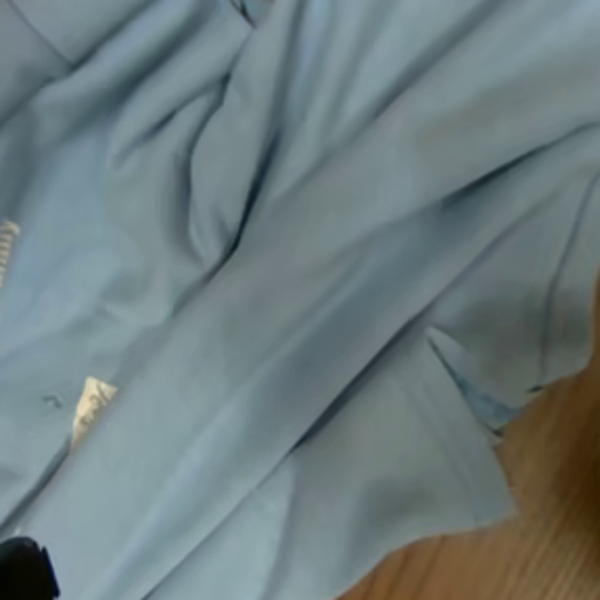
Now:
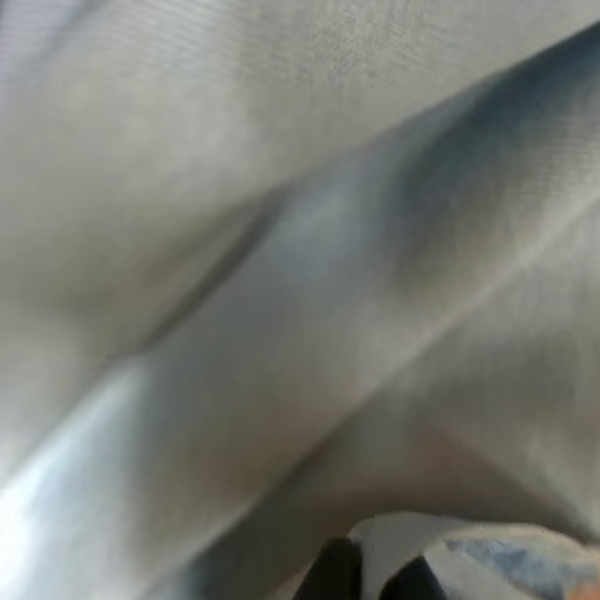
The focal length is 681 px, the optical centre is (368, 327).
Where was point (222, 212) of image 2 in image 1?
[341, 254]
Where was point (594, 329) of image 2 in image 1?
[505, 303]
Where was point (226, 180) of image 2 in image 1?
[343, 240]
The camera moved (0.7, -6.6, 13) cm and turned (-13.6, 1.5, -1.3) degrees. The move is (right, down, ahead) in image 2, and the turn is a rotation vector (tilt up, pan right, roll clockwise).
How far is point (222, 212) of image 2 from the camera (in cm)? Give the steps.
Same point in image 1: (341, 254)
Lens distortion: small
With the camera's turn undone = (341, 254) rotated by (13.6, -1.5, 1.3) degrees = (325, 82)
Disparity in y = 82 - 212 = -130 px
Pixels from centre = 82 - 327 = -245 px
Depth = (focal length * move down - pixels from centre * move ahead) / disparity = (681 * (-6.6) - (-245) * 13) / (-130) = (-4494.6 - (-3185)) / (-130) = -1309.6 / (-130) = 10.1 cm
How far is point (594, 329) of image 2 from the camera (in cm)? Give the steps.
Same point in image 1: (505, 303)
Lens distortion: small
With the camera's turn undone = (505, 303) rotated by (13.6, -1.5, 1.3) degrees = (494, 140)
Disparity in y = 140 - 329 = -189 px
Pixels from centre = 140 - 327 = -187 px
Depth = (focal length * move down - pixels from centre * move ahead) / disparity = (681 * (-6.6) - (-187) * 13) / (-189) = (-4494.6 - (-2431)) / (-189) = -2063.6 / (-189) = 10.9 cm
